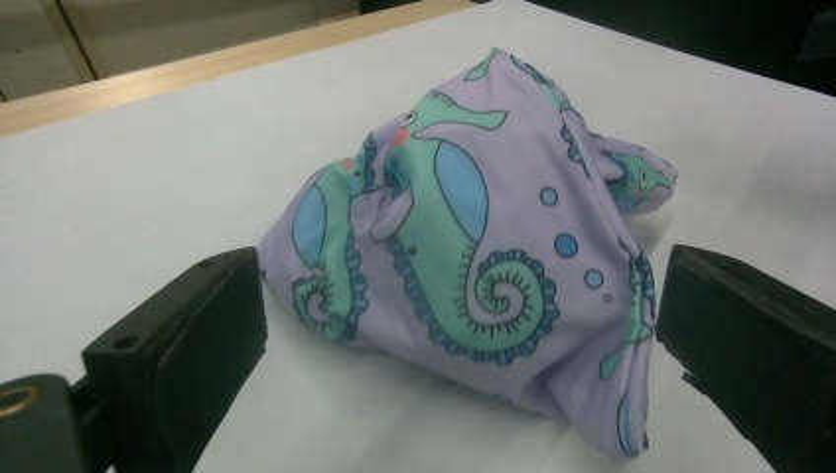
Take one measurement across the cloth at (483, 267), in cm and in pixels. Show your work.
Physical size ≈ 11.5 cm
Endpoints: (440, 372), (559, 86)
Apparent size = √((559 - 440)² + (372 - 86)²) = 310 px
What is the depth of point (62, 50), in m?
1.125
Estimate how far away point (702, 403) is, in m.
0.166
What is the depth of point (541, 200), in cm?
14.1
